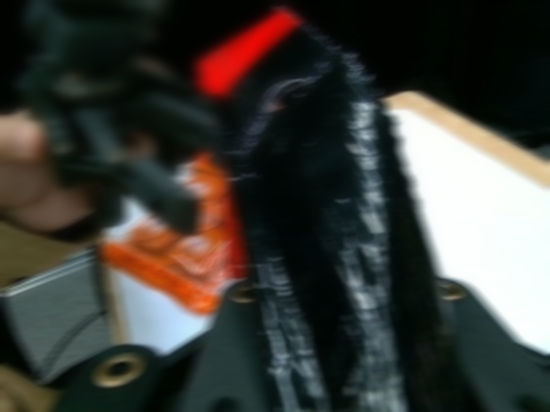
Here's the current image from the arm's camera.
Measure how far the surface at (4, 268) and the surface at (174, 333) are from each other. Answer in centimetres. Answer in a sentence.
Going straight from the surface at (4, 268) to the surface at (174, 333) covers 15.2 cm.
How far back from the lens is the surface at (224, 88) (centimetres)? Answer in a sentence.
The camera sees the surface at (224, 88) at a depth of 10.5 cm.
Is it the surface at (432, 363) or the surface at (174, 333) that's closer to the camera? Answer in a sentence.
Of the two, the surface at (432, 363) and the surface at (174, 333), the one nearest the camera is the surface at (432, 363).
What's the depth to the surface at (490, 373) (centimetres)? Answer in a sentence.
In camera coordinates, the surface at (490, 373) has a depth of 6.0 cm.
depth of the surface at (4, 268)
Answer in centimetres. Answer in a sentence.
Relative to the camera, the surface at (4, 268) sits at a depth of 31.1 cm.
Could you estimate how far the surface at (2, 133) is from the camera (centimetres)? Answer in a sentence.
The camera sees the surface at (2, 133) at a depth of 20.8 cm.
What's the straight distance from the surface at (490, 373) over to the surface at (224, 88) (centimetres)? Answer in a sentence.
Taking depth into account, the surface at (490, 373) and the surface at (224, 88) are 9.1 cm apart.
